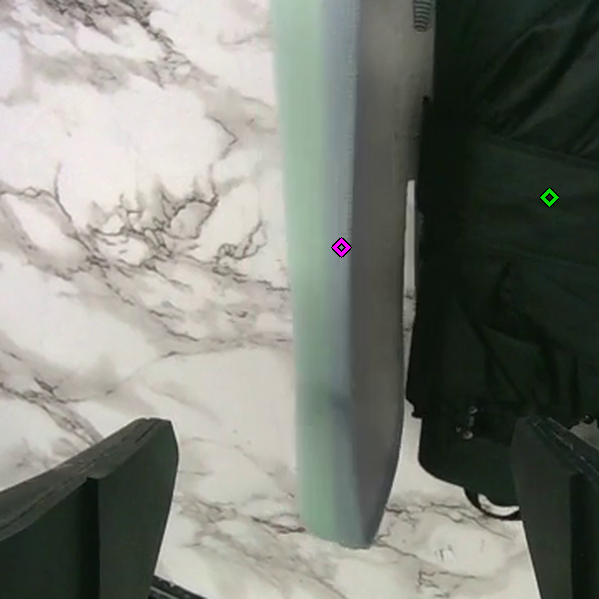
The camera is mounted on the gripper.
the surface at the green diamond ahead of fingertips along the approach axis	7.0 cm
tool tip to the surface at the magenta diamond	4.3 cm
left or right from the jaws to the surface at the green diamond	right
